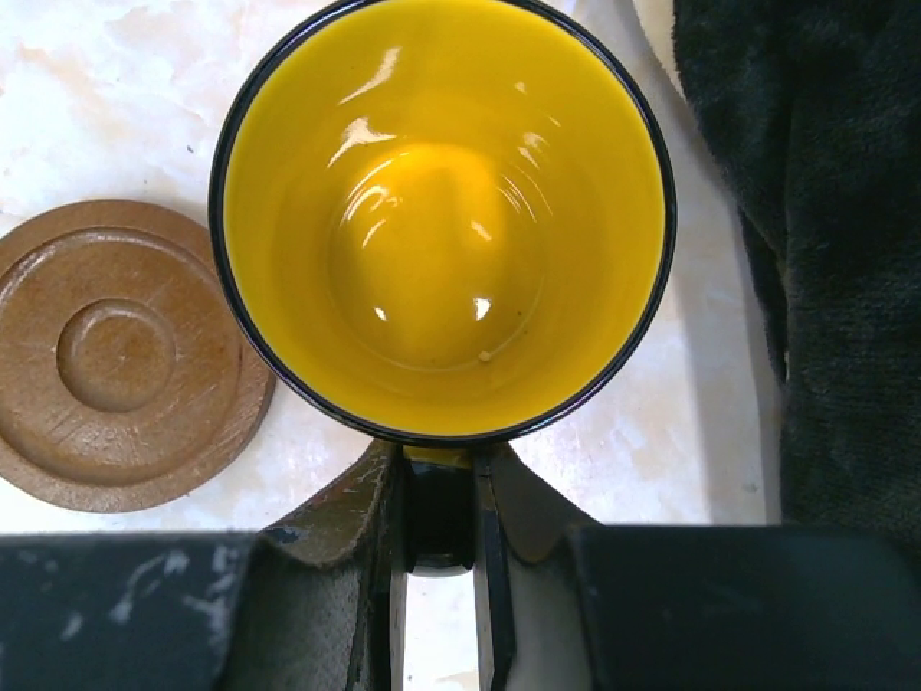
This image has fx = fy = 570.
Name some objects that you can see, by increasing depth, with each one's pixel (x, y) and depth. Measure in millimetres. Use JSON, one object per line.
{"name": "dark green towel", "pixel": [809, 111], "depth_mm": 159}
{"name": "brown wooden coaster", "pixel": [128, 380], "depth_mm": 199}

